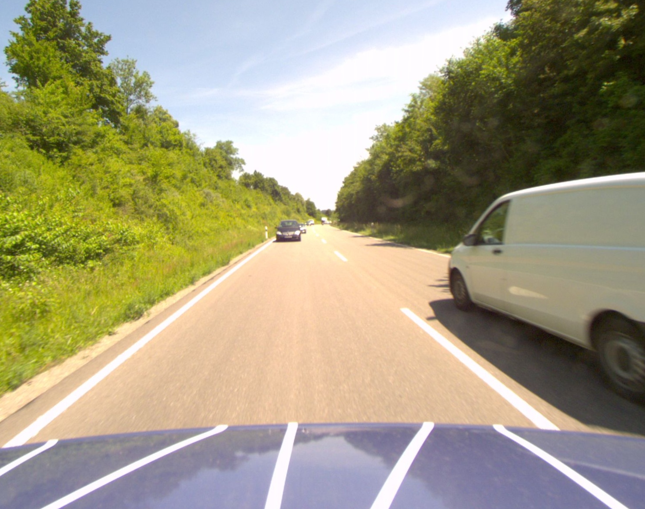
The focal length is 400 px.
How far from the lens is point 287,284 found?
33.8 feet

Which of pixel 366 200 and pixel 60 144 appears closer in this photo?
pixel 60 144

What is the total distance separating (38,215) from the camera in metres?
12.9

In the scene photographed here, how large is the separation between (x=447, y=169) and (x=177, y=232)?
17.9m

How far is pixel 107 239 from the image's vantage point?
47.2 ft

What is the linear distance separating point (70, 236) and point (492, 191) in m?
20.7

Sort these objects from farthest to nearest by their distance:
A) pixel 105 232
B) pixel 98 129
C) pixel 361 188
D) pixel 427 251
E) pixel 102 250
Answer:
1. pixel 361 188
2. pixel 98 129
3. pixel 427 251
4. pixel 105 232
5. pixel 102 250

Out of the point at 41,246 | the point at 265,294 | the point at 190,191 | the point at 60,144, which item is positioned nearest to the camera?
the point at 265,294

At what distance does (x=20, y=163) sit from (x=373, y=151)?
43.0 meters

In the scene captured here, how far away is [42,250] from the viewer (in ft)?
37.1

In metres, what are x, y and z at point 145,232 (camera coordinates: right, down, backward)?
(-9.73, -1.19, -21.18)

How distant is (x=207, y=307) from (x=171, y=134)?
55215 millimetres

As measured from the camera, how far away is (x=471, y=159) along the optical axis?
23.3 m

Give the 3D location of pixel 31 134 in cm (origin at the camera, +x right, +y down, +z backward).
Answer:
(-1663, -681, -2120)

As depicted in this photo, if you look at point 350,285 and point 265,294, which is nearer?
point 265,294

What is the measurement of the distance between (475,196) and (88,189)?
2165 cm

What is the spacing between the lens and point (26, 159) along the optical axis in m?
18.3

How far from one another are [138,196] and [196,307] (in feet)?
62.0

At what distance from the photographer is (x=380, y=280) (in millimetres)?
10748

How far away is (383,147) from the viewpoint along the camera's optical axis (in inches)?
2095

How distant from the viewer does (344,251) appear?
1925cm

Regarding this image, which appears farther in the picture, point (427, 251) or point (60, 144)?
point (60, 144)

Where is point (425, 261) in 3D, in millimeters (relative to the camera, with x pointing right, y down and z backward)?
(3555, 201, -14586)
